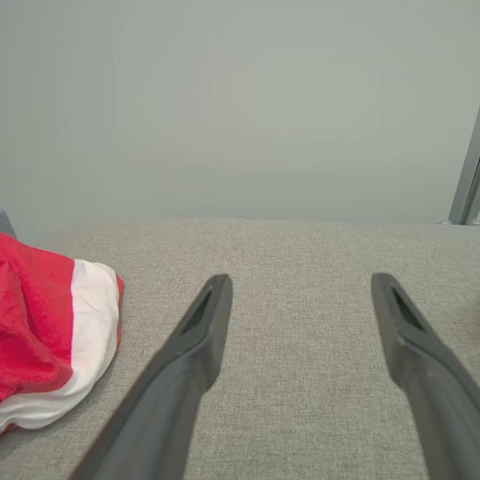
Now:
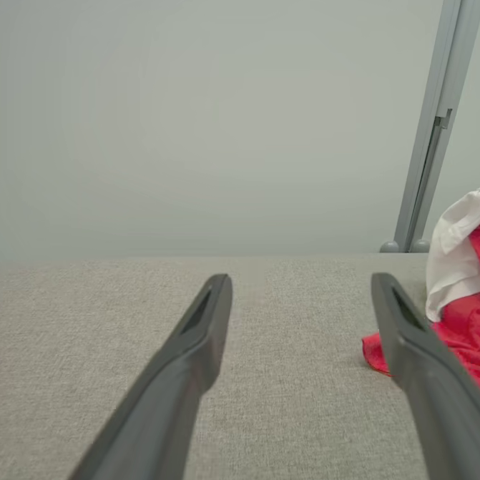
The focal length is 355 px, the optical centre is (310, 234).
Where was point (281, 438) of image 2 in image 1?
[362, 349]
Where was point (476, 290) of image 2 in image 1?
out of view
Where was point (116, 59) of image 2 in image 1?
[201, 42]
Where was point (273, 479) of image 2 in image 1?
[358, 375]
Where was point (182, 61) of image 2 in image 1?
[258, 44]
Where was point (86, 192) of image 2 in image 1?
[169, 163]
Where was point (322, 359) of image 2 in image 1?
hidden
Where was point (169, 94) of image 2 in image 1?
[245, 75]
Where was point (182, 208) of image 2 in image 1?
[250, 180]
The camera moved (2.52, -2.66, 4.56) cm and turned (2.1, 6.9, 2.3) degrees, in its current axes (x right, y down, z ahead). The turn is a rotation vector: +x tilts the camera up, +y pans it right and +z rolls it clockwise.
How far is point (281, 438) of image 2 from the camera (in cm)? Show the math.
In image 1: (362, 349)
Lens distortion: small
Without the rotation = (362, 349) rotated by (-2.1, -6.9, -2.3) degrees = (324, 361)
Shift in y = 361 − 438 = -77 px
Pixels from centre = 361 − 234 = 127 px
Depth = (focal length × move down − pixels from centre × move ahead) ÷ shift = (355 × (-2.66) − 127 × 4.56) ÷ (-77) = (-944.3 − 579.12) ÷ (-77) = -1523.42 ÷ (-77) = 19.8 cm
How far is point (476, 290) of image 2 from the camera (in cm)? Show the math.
In image 1: out of view, so can't triangulate
Depth by eye ≈ 26.2 cm
